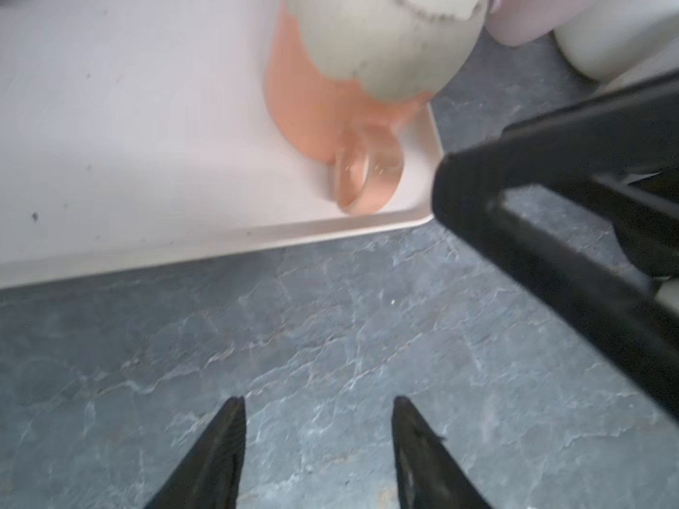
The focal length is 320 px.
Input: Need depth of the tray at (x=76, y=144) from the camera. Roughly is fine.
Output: approx. 6 inches
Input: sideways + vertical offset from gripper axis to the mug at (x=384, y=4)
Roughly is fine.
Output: right: 1 inch, then up: 4 inches
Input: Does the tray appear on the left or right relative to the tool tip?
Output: left
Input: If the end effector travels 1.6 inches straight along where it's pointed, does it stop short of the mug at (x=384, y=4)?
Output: yes
